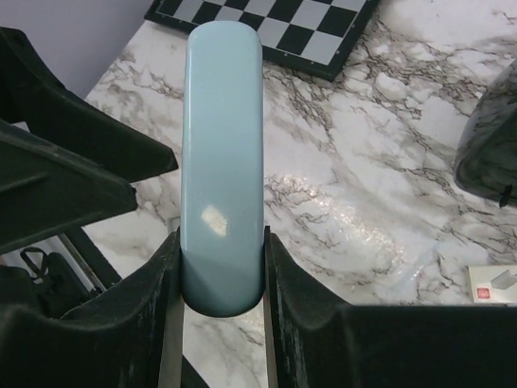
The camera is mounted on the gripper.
**Along its longest axis, how long is the light blue rounded bar?**
About 10.2 cm

**Could you tell me the width of the light blue rounded bar?**
About 2.7 cm

**Camera-wise, the light blue rounded bar or the chessboard, which is closer?**
The light blue rounded bar

